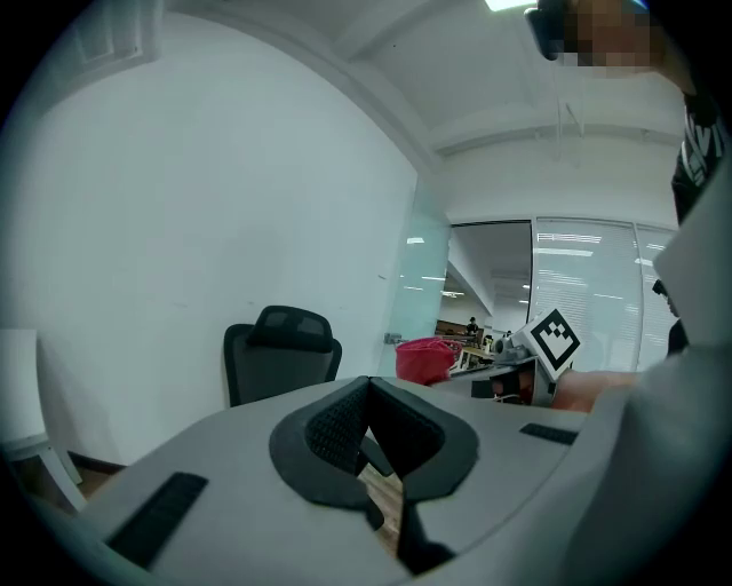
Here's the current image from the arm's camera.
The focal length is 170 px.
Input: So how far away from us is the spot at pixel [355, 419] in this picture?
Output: It's 8.3 cm away.
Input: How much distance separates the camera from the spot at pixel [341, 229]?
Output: It's about 95.7 cm away.
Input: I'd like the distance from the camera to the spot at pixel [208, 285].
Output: About 54.0 cm from the camera.
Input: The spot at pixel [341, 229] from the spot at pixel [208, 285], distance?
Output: I get 71.6 cm.
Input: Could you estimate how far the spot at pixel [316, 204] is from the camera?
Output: The camera is 83.4 cm from the spot at pixel [316, 204].
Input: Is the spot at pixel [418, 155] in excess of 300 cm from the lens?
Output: No.
